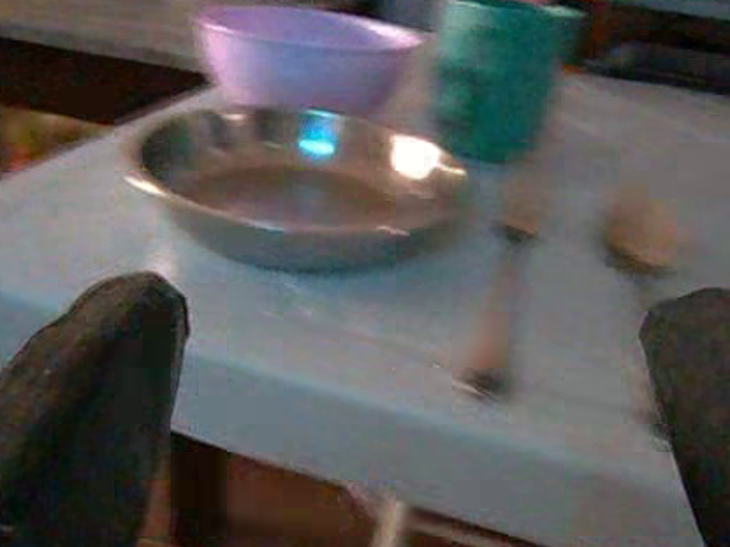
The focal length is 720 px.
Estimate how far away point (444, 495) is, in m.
0.24
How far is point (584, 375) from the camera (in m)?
0.26
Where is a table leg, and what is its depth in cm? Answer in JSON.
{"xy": [204, 502], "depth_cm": 96.4}
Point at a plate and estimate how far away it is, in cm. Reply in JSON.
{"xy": [306, 190], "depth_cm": 37.4}
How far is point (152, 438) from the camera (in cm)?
8.6
